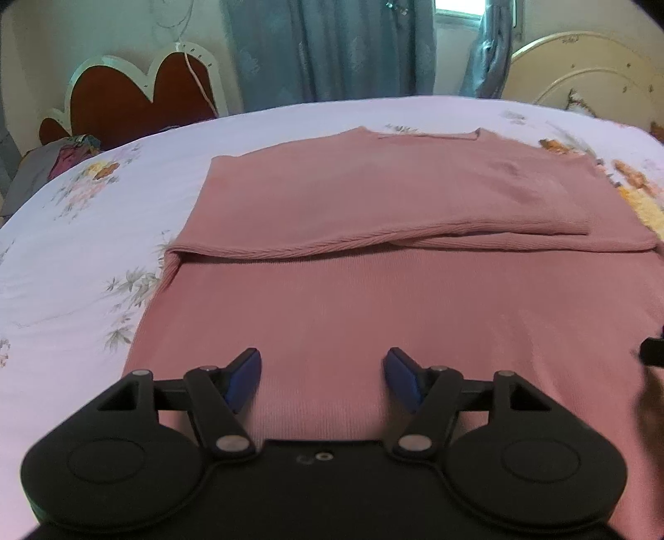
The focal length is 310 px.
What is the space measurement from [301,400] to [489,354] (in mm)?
103

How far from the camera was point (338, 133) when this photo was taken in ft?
1.214

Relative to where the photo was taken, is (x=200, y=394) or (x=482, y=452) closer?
(x=482, y=452)

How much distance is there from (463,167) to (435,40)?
3.552ft

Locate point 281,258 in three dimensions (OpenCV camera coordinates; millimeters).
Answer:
(-31, -16, 216)

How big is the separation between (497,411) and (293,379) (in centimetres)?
10.5

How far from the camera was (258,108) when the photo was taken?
3.961 feet

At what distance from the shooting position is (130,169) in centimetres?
41.8

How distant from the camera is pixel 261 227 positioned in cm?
23.8

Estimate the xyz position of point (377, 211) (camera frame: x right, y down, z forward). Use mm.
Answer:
(40, -54, 234)

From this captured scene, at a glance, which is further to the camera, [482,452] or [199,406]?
[199,406]

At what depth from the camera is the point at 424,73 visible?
1004 millimetres

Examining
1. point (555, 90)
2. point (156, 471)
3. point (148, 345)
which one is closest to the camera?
point (156, 471)

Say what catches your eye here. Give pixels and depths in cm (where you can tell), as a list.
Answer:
- heart-shaped red headboard (125,100): 113.1 cm
- pink knit sweater (374,299): 18.3 cm
- cream headboard (589,83)
- white floral sheet (83,258): 26.3 cm

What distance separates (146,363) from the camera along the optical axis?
0.161 meters

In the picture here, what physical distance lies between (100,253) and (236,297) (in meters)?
0.198

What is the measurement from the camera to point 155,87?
1.113 meters

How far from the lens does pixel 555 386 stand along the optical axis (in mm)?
126
